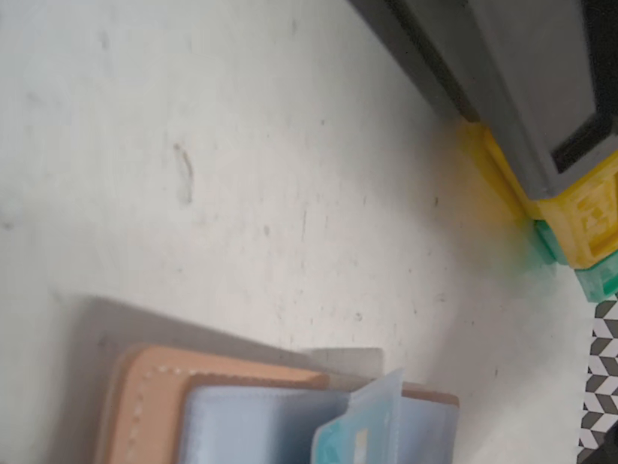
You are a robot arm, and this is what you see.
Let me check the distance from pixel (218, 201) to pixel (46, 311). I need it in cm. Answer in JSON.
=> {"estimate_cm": 3.5}
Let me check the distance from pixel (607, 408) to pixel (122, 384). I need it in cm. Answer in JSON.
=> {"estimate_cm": 85.5}
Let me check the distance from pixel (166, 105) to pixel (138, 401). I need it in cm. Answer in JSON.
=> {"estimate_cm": 4.1}
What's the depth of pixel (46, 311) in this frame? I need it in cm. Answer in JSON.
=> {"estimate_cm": 5.9}
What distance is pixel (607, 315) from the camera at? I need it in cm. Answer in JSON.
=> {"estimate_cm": 76.3}
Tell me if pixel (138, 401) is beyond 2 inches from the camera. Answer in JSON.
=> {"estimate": true}
